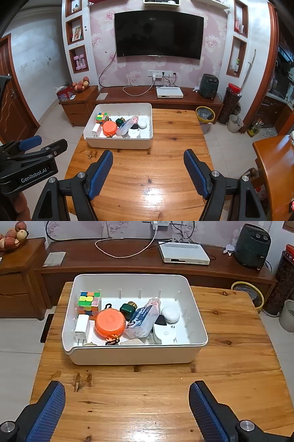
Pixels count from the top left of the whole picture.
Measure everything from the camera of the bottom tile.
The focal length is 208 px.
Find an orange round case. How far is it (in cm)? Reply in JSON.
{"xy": [110, 322], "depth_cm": 49.8}
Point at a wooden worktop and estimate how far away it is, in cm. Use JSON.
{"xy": [159, 429], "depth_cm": 37.9}
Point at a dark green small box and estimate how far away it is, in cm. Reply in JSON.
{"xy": [128, 308], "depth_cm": 53.3}
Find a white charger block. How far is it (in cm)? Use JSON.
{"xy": [81, 332], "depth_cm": 47.6}
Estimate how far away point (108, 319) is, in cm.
50.0
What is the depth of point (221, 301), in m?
0.624
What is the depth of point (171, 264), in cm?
124.5
